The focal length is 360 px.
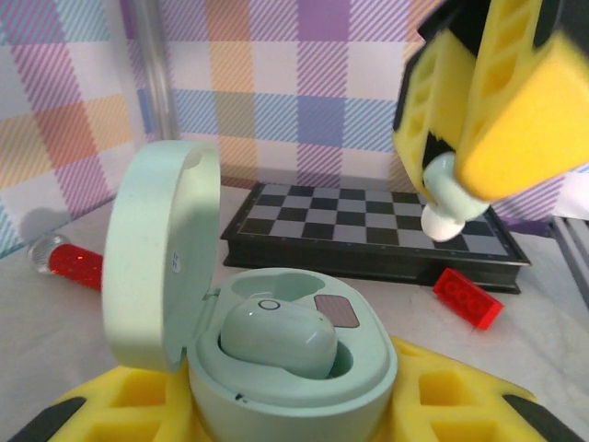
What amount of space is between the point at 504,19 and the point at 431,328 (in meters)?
0.325

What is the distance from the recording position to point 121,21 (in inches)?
25.18

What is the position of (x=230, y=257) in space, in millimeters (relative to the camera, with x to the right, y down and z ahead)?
(-76, 45, 468)

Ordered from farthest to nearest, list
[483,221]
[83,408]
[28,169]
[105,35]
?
1. [105,35]
2. [28,169]
3. [483,221]
4. [83,408]

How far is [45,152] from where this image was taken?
0.549 meters

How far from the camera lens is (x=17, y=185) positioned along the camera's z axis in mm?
517

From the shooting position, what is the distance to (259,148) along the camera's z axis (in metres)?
0.726

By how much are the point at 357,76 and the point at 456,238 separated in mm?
318

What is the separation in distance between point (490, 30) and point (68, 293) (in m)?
0.470

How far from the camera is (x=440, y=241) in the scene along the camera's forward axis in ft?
1.423

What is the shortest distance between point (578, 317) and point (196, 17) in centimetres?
72.3

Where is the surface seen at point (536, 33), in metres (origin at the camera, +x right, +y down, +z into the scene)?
(0.059, -0.045, 0.086)

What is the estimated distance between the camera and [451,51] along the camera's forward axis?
4.93 inches

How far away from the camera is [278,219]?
0.489m

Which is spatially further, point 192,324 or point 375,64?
point 375,64

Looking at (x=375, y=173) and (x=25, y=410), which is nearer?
(x=25, y=410)

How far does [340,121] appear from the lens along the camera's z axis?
2.102 ft

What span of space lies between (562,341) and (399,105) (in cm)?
34.3

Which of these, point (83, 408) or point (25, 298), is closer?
point (83, 408)

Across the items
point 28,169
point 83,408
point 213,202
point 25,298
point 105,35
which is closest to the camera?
point 83,408

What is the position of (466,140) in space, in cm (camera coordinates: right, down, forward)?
(4.8, -2.2, 9.8)

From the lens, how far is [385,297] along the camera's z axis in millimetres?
408

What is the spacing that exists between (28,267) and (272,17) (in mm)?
529
